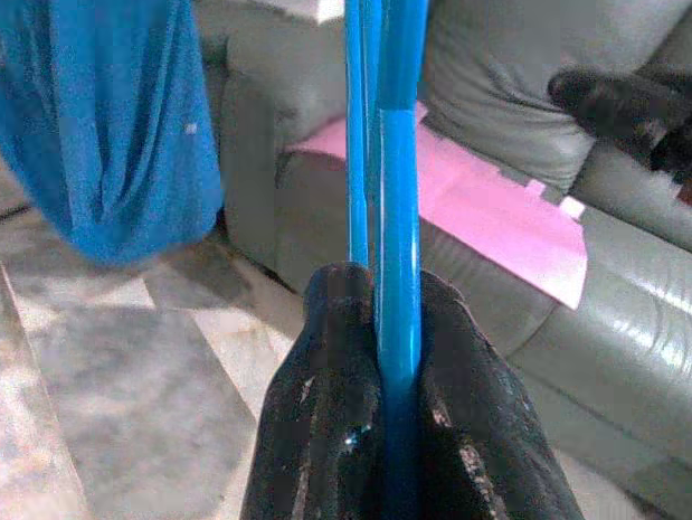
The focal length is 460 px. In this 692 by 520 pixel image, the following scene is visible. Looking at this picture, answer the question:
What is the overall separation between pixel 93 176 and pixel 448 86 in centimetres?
82.8

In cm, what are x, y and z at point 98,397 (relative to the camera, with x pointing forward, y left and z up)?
(82.6, 44.9, -25.0)

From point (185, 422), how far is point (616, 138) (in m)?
0.83

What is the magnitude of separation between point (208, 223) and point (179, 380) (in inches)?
12.32

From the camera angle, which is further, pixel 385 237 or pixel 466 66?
pixel 466 66

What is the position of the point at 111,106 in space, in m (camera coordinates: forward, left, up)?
(0.722, 0.373, 0.243)

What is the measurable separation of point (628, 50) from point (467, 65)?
34.9 cm

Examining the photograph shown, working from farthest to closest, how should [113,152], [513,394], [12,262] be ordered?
[12,262]
[113,152]
[513,394]

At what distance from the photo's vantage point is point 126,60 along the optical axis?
0.69 meters

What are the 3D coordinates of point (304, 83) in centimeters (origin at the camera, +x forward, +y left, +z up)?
(81.4, 7.4, 31.6)

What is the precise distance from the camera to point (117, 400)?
2.728ft

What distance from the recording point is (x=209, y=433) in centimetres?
83.4

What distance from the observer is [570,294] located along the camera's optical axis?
2.461 ft

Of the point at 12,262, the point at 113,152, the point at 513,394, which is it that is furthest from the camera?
the point at 12,262

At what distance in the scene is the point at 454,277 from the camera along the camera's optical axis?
0.80 metres

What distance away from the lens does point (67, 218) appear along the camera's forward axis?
0.84 m

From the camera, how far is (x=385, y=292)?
0.06m

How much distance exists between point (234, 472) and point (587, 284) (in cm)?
70.6

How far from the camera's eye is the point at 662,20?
0.97m

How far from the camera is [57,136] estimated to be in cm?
71.9

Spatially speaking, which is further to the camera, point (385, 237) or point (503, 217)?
point (503, 217)

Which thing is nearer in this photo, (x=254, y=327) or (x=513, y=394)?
(x=513, y=394)

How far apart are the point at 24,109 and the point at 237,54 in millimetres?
351
